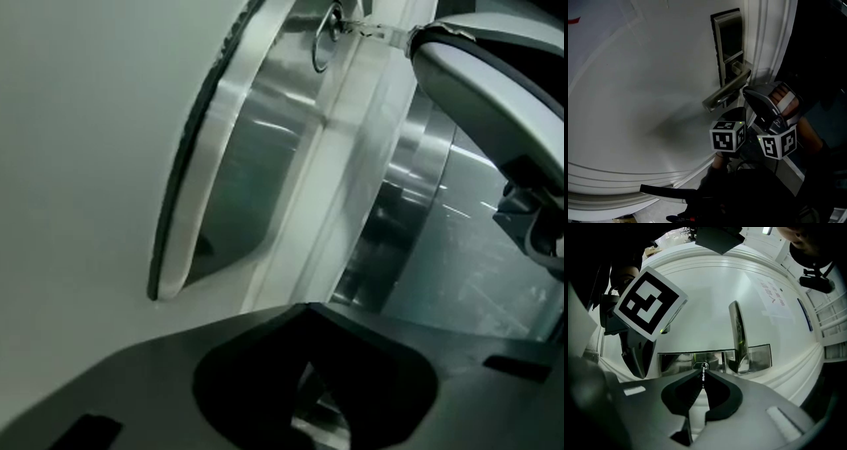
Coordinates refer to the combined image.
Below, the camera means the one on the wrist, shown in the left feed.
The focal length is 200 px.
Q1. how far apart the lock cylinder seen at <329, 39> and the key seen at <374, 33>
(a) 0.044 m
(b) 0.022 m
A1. (b)

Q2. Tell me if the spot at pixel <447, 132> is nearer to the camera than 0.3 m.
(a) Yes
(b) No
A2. (b)

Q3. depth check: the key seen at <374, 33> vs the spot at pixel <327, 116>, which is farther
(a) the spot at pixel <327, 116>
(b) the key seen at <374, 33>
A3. (a)

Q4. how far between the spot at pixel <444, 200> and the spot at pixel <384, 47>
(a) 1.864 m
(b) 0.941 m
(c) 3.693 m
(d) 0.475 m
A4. (d)

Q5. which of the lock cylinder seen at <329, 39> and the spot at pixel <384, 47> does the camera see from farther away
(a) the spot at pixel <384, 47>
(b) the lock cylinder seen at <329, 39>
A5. (a)

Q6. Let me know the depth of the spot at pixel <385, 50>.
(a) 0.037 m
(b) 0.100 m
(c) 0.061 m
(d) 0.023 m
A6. (b)

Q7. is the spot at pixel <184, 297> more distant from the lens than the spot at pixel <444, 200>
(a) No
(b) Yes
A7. (a)

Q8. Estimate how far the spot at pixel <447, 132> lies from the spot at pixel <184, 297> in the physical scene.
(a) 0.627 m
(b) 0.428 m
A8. (a)

